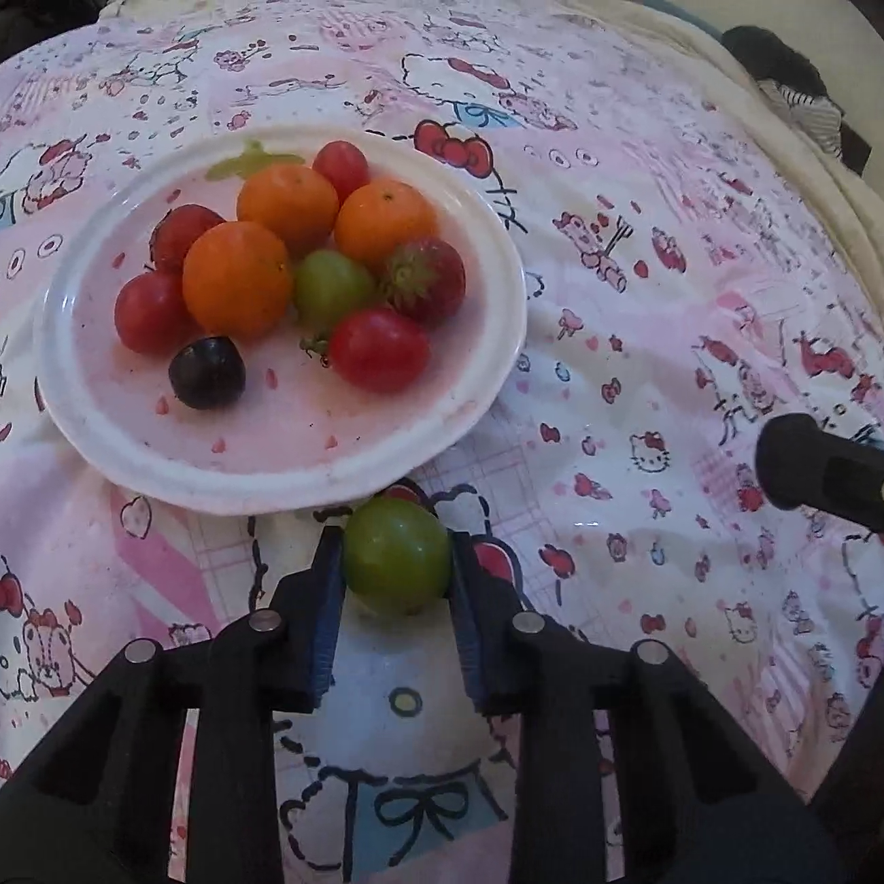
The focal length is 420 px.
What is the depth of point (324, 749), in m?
0.088
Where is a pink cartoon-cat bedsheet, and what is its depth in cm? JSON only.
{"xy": [695, 308], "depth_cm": 18.5}
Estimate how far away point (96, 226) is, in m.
0.137
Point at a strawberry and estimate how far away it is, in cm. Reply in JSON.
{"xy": [423, 283], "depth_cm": 13.4}
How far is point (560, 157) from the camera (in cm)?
20.4
